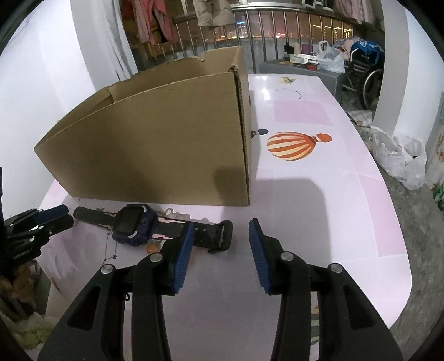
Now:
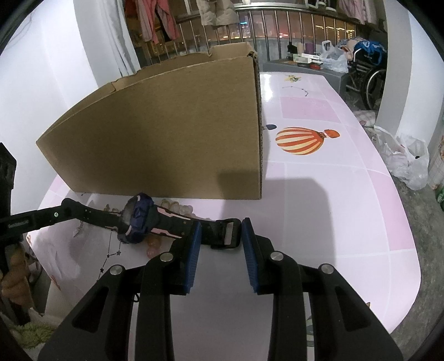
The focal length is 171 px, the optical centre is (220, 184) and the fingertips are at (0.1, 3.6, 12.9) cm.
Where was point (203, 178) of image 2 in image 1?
[193, 186]
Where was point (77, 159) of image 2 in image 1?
[73, 166]
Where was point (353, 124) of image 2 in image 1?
[346, 128]
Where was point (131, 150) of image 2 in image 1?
[123, 159]
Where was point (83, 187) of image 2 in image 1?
[80, 193]
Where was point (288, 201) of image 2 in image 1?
[276, 208]
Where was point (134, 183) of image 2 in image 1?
[129, 190]
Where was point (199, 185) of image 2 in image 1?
[190, 192]
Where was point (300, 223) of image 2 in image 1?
[288, 230]
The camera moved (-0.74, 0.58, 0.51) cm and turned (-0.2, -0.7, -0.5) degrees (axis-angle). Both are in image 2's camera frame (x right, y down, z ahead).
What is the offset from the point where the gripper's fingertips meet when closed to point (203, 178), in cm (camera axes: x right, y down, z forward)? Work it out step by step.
Match in image 1: (193, 186)
Lens distortion: small
Corrected for the turn = (193, 186) rotated by (0.2, 0.7, 0.5) degrees = (195, 185)
Shift in x = 195 - 203 = -8 px, too small to triangulate
Depth: about 13.4 cm
Right of the camera = (x - centre x) * depth / focal length = (203 - 220) * 13.4 / 171 = -1.3 cm
Down from the camera = (y - centre y) * depth / focal length = (178 - 184) * 13.4 / 171 = -0.5 cm
Offset = (right, down, depth) - fingertips = (-1.3, -0.5, 13.4) - (0.1, 3.6, 12.9) = (-1.4, -4.1, 0.5) cm
Between the fingers? no
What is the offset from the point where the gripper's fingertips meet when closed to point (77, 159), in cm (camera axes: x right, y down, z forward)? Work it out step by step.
Match in image 1: (73, 166)
Lens distortion: too large to triangulate
Depth: about 13.7 cm
Right of the camera: about -15.7 cm
Down from the camera: about -2.7 cm
Offset = (right, down, depth) - fingertips = (-15.7, -2.7, 13.7) - (0.1, 3.6, 12.9) = (-15.8, -6.3, 0.8) cm
Between the fingers? no
